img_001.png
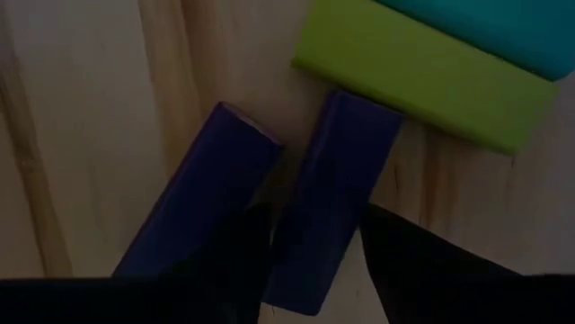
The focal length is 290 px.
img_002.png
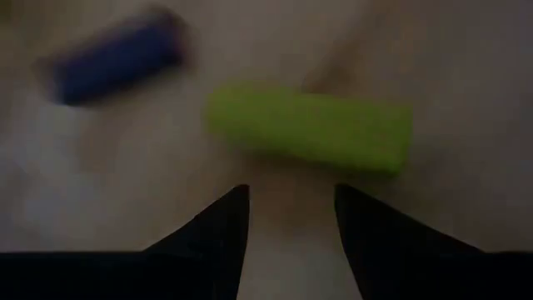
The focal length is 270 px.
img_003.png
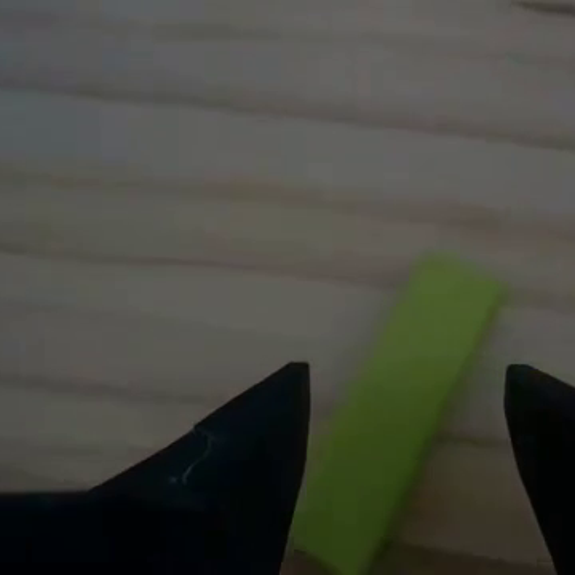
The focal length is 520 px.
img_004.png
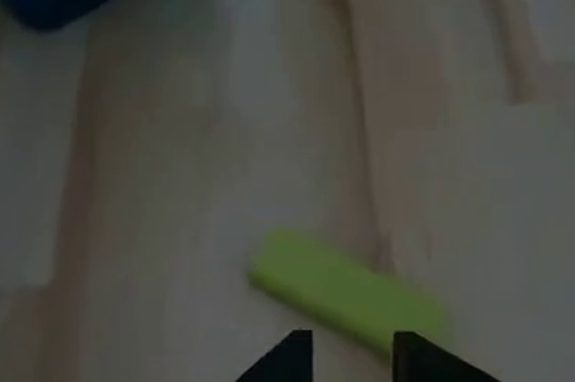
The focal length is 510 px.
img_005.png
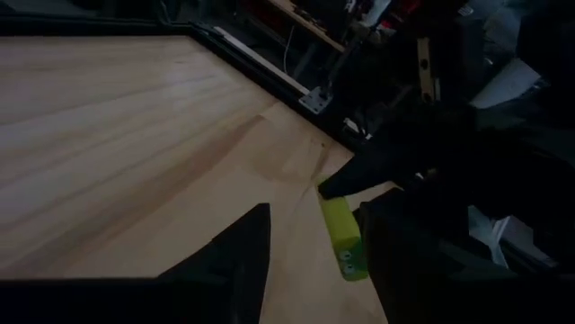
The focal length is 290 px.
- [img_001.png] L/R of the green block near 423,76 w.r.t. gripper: Right.
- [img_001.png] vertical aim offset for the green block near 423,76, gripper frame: Up by 51 mm.
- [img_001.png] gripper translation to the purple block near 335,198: Right by 4 mm; up by 16 mm; back by 17 mm.
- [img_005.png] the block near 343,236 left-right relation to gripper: Right.
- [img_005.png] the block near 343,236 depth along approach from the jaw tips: 19 mm.
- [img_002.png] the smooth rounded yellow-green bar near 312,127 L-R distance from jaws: Right by 6 mm.
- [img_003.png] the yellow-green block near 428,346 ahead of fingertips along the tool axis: 19 mm.
